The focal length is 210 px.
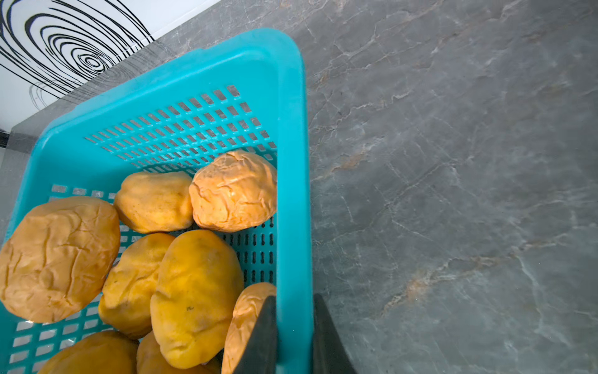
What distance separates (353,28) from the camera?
0.209 meters

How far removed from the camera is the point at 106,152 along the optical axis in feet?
0.653

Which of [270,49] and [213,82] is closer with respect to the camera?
[270,49]

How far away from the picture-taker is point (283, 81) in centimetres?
9.5

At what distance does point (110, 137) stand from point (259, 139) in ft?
0.430

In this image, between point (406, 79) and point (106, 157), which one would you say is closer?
point (406, 79)

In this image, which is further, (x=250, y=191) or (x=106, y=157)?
(x=106, y=157)

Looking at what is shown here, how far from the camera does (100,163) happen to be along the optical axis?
20.9 cm

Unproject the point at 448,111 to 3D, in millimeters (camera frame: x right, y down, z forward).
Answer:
(121, -54, 162)

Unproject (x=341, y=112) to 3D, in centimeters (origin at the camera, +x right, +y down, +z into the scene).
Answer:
(4.5, -6.4, 19.6)

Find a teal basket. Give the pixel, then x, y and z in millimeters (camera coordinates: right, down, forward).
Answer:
(293, 162), at (0, -9, 84)

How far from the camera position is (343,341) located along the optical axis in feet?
0.517

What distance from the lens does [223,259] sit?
0.523 feet

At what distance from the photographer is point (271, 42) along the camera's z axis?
0.104 metres

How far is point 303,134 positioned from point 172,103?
0.352ft

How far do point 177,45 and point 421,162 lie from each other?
372mm

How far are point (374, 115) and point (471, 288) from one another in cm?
13.7

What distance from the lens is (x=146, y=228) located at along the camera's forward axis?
188 mm
